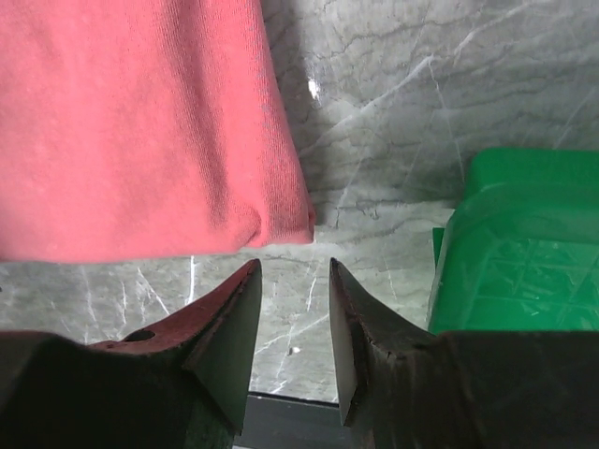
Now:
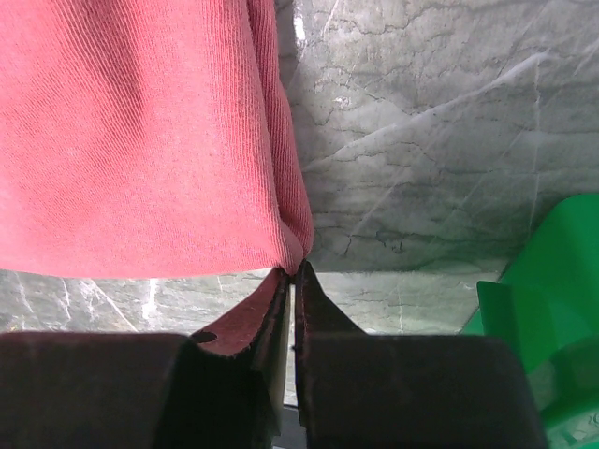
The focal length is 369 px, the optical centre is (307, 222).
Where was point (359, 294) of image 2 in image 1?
[354, 262]
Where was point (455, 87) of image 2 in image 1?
[383, 85]
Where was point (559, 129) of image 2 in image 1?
[458, 104]
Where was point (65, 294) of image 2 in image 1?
[123, 296]
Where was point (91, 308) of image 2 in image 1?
[143, 309]
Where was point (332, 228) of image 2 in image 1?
[323, 203]
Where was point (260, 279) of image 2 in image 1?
[276, 258]
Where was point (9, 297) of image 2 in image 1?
[78, 307]
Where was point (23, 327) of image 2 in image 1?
[86, 339]
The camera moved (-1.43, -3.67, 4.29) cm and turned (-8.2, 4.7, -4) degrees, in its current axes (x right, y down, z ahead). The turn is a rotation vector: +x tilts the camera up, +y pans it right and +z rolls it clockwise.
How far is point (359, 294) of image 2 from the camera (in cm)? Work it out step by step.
Same point in image 1: (354, 262)
Lens distortion: small
Corrected for the turn = (354, 262) rotated by (8.2, -4.7, 4) degrees = (322, 211)
Disparity in y = 211 - 294 = -83 px
Pixels from centre = 211 - 222 = -11 px
Depth = (focal length · move down - pixels from centre · move ahead) / disparity = (369 · (-3.67) - (-11) · 4.29) / (-83) = (-1354.23 - (-47.19)) / (-83) = -1307.04 / (-83) = 15.7 cm
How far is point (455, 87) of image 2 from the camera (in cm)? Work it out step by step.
Same point in image 1: (383, 85)
Lens distortion: small
Corrected for the turn = (383, 85) rotated by (8.2, -4.7, 4) degrees = (367, 29)
Disparity in x = 367 - 455 = -88 px
Pixels from centre = 367 - 307 = 60 px
Depth = (focal length · move right - pixels from centre · move ahead) / disparity = (369 · (-1.43) - 60 · 4.29) / (-88) = (-527.67 - 257.4) / (-88) = -785.07 / (-88) = 8.9 cm
